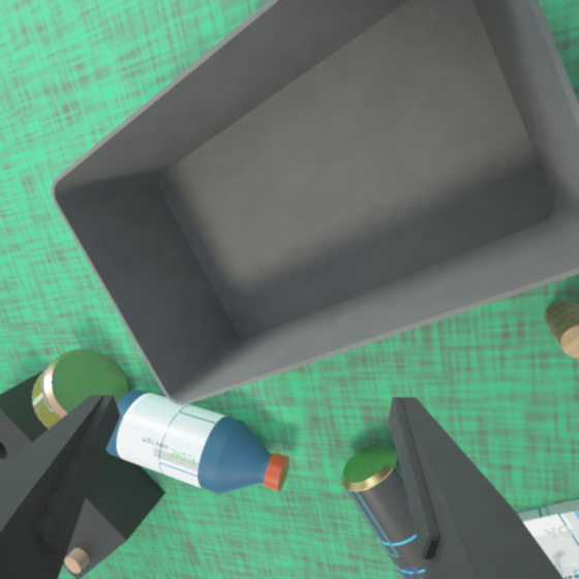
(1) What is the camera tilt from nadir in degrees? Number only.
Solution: 27
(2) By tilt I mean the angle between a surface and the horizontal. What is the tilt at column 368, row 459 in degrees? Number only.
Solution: 90
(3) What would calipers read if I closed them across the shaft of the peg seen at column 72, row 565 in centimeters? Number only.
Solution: 2.3
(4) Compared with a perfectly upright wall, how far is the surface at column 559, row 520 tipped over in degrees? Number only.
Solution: 89
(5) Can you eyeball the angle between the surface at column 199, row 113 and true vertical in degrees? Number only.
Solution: 0
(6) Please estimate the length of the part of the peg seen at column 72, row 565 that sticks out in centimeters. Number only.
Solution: 1.2
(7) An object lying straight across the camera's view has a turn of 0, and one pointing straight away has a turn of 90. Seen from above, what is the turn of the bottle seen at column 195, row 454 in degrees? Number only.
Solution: 4
